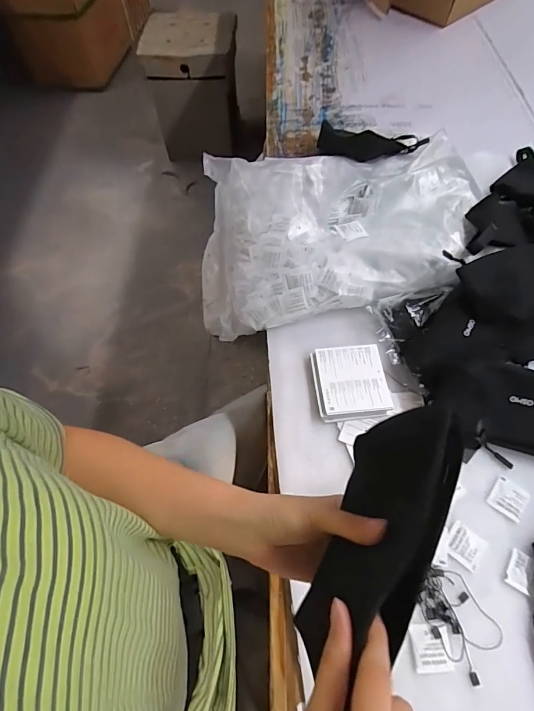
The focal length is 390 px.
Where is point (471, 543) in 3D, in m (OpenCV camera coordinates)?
(0.236, 0.218, 0.445)

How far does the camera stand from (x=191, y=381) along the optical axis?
1413 mm

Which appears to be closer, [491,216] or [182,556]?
[182,556]

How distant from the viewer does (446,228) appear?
0.602 meters

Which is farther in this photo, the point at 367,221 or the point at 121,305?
the point at 121,305

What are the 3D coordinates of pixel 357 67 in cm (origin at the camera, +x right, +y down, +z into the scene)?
(23.8, -76.0, 101.7)

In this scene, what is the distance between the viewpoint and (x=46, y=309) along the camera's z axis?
165.3 cm

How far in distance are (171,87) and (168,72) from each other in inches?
3.18

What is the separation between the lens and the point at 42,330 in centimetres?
158.2

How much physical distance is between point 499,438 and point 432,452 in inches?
12.87

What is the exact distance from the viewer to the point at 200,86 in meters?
1.843

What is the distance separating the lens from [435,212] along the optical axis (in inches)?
24.43

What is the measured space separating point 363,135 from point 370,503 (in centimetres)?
69.3

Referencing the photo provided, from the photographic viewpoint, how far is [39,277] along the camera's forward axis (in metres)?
1.713

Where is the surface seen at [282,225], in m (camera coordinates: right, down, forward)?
(0.024, -0.202, 0.597)

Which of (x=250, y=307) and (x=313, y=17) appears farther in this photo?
(x=313, y=17)

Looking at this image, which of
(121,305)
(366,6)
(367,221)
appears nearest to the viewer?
(367,221)

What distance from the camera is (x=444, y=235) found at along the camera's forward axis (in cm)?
59.4

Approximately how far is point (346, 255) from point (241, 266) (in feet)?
0.540

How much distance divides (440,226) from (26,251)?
5.863 ft

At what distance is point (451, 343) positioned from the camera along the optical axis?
51.9 centimetres

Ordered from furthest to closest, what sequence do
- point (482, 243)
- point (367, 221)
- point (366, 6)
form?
point (366, 6), point (367, 221), point (482, 243)

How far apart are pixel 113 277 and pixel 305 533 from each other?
179.0 centimetres
